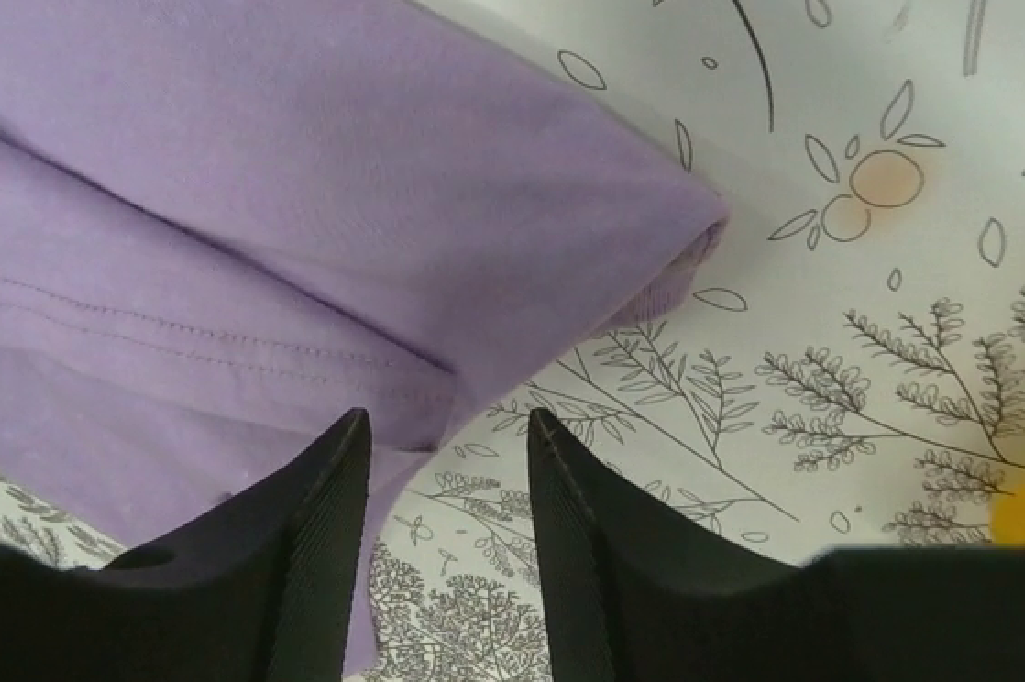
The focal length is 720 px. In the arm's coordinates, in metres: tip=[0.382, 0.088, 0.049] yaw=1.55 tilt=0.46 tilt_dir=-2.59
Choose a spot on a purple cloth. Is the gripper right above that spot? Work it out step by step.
Purple cloth: pixel (206, 198)
Where the gripper would land: (465, 383)
Gap right in the image ≈ -0.058 m
Gap up in the image ≈ 0.039 m
Image right, in the arm's axes = (cos(yaw), sin(yaw)) = (cos(1.55), sin(1.55)) = (0.021, 1.000)
Image up, in the arm's axes = (-sin(yaw), cos(yaw)) = (-1.000, 0.021)
Move = gap right × image right + gap up × image up = -0.058 × (0.021, 1.000) + 0.039 × (-1.000, 0.021) = (-0.040, -0.057) m
Target = tip + move = (0.382, 0.088) + (-0.040, -0.057) = (0.342, 0.031) m
Length of the move = √((-0.040)² + (-0.057)²) = 0.070 m
Lined up (within 0.02 m)? 0.070 ≥ 0.02, so no
